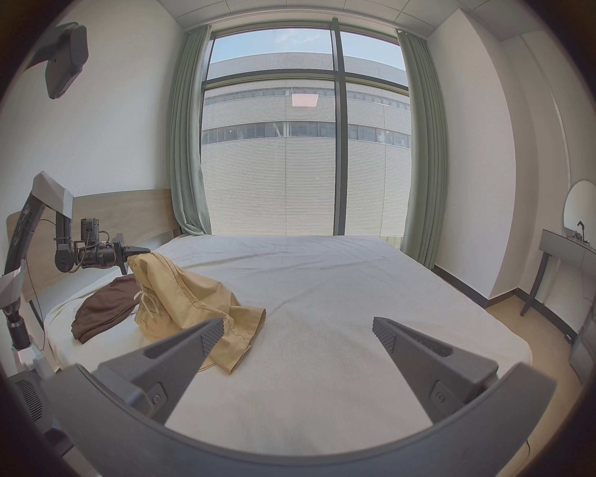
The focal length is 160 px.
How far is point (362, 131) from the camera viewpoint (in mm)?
1298

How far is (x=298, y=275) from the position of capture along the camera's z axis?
0.751m

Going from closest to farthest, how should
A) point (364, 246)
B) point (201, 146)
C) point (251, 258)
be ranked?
point (251, 258), point (364, 246), point (201, 146)

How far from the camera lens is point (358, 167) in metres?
1.385

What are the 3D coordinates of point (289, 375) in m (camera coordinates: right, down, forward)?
(-0.020, 0.308, 0.293)

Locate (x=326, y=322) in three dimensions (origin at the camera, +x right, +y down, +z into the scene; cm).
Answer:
(8.8, 25.8, 45.6)

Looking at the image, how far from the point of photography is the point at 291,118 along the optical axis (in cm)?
132.8

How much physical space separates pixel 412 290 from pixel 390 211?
44.25 inches

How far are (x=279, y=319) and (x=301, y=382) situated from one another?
0.217 meters

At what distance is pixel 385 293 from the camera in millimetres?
586

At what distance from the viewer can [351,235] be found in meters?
1.454

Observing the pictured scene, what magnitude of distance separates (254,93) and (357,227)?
5.611 ft

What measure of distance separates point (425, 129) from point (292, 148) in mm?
1351

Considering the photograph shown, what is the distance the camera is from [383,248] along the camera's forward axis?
1.109 meters

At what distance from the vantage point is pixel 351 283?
678 millimetres

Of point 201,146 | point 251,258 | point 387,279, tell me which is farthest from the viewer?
point 201,146

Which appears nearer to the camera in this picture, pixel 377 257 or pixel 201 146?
pixel 377 257

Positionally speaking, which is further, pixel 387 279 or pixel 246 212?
pixel 246 212

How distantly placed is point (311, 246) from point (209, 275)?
0.718 metres

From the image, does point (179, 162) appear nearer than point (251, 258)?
No

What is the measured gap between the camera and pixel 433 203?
1.306 metres

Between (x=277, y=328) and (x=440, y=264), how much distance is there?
6.346 feet

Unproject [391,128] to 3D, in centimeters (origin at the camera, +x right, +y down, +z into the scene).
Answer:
(94.5, -111.3, 127.6)
